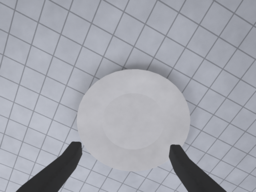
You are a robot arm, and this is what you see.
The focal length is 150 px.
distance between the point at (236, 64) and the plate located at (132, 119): 9.1 inches
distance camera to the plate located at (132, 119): 12.4 inches
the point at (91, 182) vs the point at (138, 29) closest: the point at (138, 29)
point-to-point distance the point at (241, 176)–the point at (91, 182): 14.6 inches
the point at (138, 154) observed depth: 13.2 inches
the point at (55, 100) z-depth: 12.1 inches
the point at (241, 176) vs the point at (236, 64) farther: the point at (241, 176)
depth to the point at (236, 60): 11.0 inches
